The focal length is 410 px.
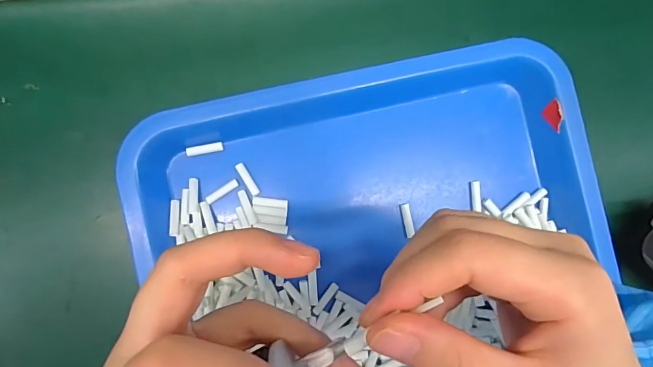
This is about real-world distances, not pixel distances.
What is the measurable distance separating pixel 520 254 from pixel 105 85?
25.6 centimetres

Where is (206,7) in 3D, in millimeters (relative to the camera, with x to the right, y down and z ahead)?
(-77, -112, 259)

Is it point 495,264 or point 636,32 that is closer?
point 495,264

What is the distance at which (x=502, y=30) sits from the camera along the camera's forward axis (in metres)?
0.292

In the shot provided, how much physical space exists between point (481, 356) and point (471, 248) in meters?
0.035

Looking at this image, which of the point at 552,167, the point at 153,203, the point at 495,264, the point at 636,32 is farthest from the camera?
the point at 636,32

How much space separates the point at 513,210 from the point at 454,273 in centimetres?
17.0

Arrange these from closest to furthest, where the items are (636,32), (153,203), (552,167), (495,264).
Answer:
(495,264) < (153,203) < (552,167) < (636,32)

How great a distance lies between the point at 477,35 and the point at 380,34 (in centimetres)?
6.8

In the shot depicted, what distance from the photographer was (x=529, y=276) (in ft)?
0.403

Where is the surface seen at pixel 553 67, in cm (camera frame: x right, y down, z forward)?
(14.2, -7.3, 25.5)

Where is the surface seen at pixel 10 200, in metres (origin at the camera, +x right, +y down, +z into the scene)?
(-0.200, 0.011, 0.258)

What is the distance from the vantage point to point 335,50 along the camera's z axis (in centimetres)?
28.5

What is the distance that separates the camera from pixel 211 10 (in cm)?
26.0

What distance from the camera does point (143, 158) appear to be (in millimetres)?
237

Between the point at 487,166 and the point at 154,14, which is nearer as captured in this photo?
the point at 154,14

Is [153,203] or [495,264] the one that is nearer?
[495,264]

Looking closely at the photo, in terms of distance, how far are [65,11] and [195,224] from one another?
6.26 inches

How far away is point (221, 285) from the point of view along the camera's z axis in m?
0.243

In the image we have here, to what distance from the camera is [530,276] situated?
0.403ft

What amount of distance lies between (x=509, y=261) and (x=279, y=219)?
16.0 centimetres

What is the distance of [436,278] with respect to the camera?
0.413ft

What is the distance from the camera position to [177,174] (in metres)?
0.256
